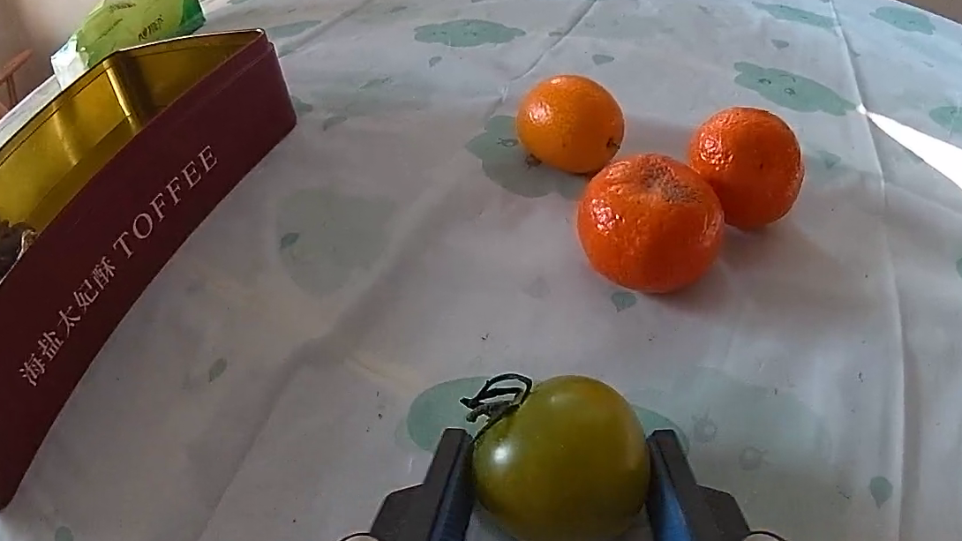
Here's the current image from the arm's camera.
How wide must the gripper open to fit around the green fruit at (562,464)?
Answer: 0.03 meters.
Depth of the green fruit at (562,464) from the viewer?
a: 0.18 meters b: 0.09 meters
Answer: b
